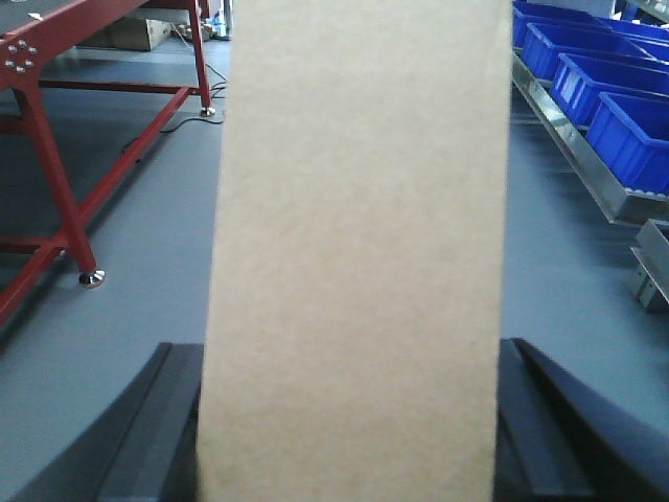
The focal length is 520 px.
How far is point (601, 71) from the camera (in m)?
2.119
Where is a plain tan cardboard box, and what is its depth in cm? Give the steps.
Pixel: (360, 251)
Edges: (214, 244), (502, 257)
Apparent size = √((502 - 214)² + (257 - 244)²) = 288 px
True size ≈ 4.5 cm
Depth = focal length × true size / apparent size = 520 × 4.5 / 288 = 8.1 cm
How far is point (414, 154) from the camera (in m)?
0.082
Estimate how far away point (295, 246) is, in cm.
8.1
